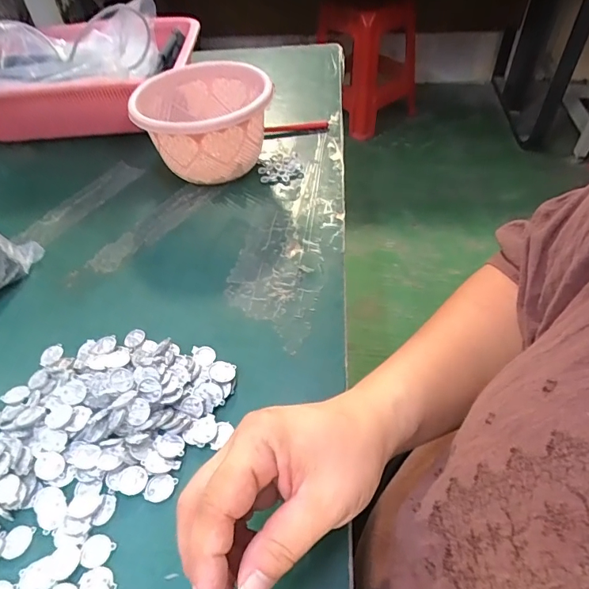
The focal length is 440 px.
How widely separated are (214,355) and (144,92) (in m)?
0.308

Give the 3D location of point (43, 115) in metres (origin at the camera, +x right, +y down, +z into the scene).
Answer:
(-0.308, -0.220, 0.541)

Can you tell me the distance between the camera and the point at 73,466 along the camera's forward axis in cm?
28.5

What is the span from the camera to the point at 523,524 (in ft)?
0.523

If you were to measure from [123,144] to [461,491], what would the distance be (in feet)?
1.740

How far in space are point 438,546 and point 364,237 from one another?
1321mm

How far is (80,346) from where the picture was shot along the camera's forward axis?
358 mm

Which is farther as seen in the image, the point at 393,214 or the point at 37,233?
the point at 393,214

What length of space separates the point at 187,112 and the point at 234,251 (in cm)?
21.5

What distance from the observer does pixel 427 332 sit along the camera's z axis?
29.6 centimetres

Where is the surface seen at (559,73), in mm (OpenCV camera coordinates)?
(1097, -916, 1822)

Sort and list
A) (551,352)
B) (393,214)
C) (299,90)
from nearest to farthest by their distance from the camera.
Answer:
(551,352) < (299,90) < (393,214)

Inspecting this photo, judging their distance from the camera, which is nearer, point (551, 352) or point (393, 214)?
point (551, 352)

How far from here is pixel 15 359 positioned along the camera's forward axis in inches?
14.13

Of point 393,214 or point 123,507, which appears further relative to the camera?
point 393,214

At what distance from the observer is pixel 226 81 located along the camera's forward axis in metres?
0.498

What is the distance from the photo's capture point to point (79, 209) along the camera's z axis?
0.479 m

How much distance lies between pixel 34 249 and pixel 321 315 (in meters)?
0.290

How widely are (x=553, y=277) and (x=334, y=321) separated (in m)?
0.158

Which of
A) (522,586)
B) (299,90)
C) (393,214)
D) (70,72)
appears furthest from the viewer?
(393,214)

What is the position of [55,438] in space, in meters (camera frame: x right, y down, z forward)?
(-0.160, 0.096, 0.294)

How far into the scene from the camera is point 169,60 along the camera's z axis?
557 mm

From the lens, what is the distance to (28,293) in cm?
40.4
